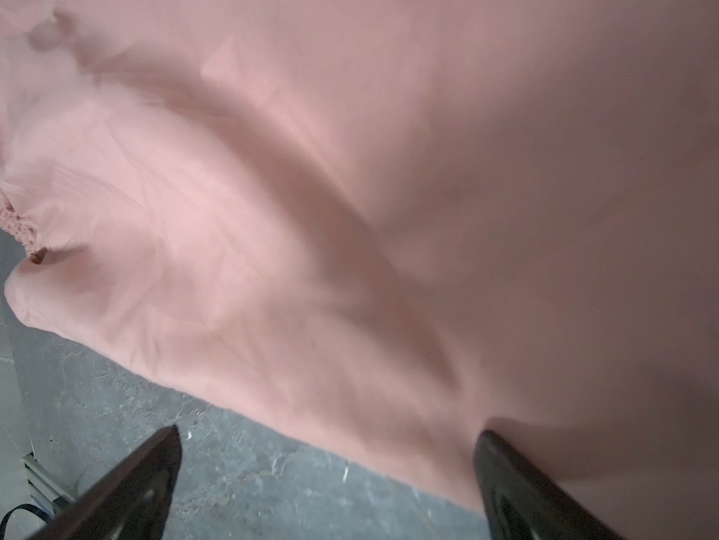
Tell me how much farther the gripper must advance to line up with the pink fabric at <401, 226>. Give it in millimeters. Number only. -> 42
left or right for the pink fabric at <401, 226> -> right
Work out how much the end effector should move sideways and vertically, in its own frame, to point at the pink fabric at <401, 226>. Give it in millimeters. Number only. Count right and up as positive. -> (26, 51)
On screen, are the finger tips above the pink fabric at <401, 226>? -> no
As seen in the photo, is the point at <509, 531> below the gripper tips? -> yes
